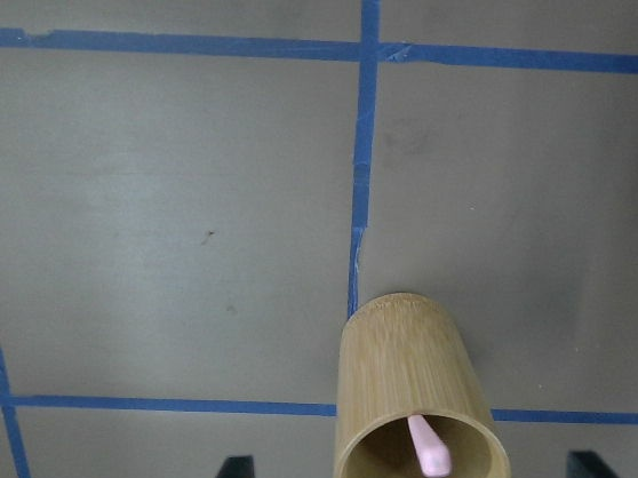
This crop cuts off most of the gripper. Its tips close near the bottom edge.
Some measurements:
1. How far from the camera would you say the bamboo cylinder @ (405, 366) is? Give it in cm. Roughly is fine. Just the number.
26
